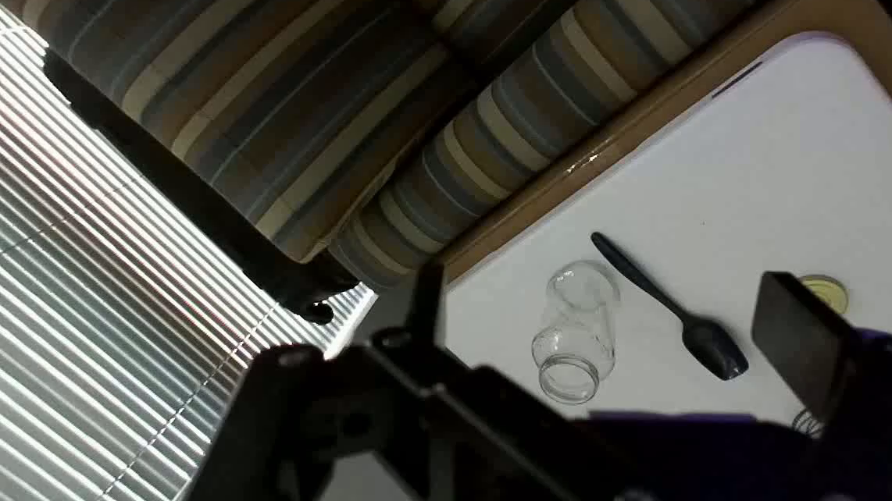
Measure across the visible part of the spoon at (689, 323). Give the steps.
Real span ≈ 24.7 cm
Edge pixels: (598, 232), (740, 374)
Span in the image = √((740 − 598)² + (374 − 232)²) = 201 px
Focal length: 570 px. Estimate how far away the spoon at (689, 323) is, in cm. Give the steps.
Distance from the camera = focal length × real span ÷ span in the image = 570 × 24.7 ÷ 201 = 70.0 cm
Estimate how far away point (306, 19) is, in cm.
69.9
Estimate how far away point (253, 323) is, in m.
1.077
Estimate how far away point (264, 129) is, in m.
0.672
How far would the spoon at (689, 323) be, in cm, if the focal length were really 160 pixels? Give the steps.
Distance from the camera = focal length × real span ÷ span in the image = 160 × 24.7 ÷ 201 = 19.7 cm
